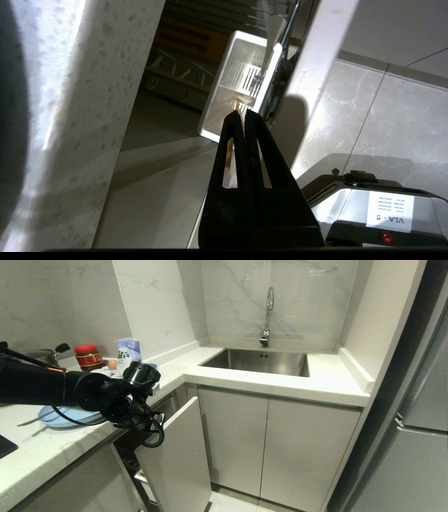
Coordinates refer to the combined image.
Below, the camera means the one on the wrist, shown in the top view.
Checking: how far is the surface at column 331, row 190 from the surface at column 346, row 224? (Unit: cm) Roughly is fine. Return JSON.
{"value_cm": 9}

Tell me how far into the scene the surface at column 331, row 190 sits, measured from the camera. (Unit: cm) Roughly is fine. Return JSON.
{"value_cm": 57}

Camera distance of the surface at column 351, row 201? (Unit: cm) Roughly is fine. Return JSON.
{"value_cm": 55}

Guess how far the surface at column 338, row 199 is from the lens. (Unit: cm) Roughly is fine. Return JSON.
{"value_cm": 55}

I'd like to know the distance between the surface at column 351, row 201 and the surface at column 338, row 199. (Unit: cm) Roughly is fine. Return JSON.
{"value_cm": 3}

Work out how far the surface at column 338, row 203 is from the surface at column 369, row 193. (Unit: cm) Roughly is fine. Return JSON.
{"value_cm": 7}

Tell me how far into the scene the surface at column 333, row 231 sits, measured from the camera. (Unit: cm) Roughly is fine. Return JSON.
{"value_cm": 56}

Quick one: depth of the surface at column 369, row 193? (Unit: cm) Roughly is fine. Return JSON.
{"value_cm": 54}

